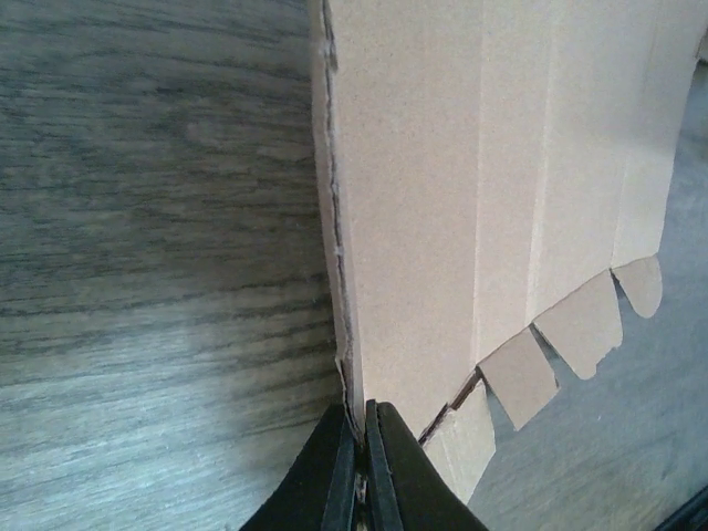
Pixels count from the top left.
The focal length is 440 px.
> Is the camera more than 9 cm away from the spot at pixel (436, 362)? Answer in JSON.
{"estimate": true}
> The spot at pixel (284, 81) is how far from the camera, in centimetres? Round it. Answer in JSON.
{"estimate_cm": 16}
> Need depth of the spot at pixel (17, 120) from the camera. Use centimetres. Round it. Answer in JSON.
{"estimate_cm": 12}
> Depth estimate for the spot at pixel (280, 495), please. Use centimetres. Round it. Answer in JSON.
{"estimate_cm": 6}
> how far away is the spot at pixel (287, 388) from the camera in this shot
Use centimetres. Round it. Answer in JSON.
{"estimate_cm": 17}
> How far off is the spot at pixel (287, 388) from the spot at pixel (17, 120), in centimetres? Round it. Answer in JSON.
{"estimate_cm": 12}
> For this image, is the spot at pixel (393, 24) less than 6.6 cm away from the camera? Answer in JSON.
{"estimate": false}
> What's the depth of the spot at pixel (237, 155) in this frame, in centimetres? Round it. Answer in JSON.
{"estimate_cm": 15}
